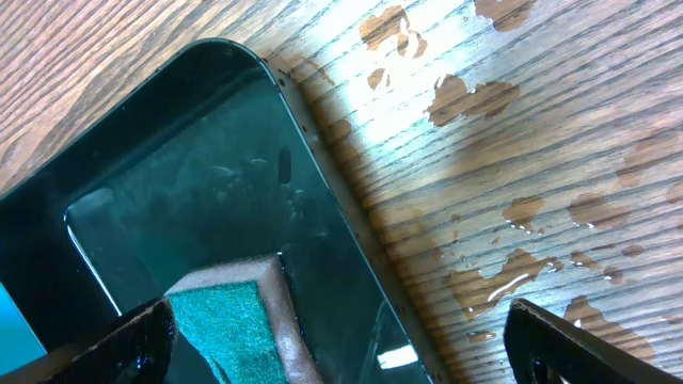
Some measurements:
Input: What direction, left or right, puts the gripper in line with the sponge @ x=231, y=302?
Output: left
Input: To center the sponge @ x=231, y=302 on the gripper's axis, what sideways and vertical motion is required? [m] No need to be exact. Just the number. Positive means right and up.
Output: (-0.05, -0.04)
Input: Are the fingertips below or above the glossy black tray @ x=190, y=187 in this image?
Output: below
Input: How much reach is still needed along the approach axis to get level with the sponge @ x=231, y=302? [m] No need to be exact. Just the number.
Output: 0.05
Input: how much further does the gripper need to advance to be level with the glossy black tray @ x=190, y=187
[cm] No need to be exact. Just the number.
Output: 9
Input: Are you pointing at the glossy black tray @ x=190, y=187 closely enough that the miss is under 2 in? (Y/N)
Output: N
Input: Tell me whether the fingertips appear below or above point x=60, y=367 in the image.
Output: above
